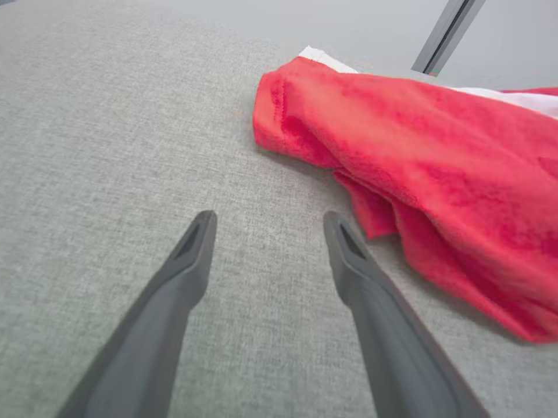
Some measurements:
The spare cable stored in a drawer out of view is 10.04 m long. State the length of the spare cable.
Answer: 10.04 m
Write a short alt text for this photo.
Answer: A crumpled red cloth lies on a grey surface beyond two dark gripper fingers.
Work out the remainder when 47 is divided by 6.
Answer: The remainder is 5, since 6 times 7 is 42.
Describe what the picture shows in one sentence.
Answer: Two dark gripper fingers point across a grey surface towards a rumpled red cloth on the right, with some white material behind it.
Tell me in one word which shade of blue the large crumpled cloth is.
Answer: Red
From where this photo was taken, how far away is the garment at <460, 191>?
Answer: ~13.0 centimetres.
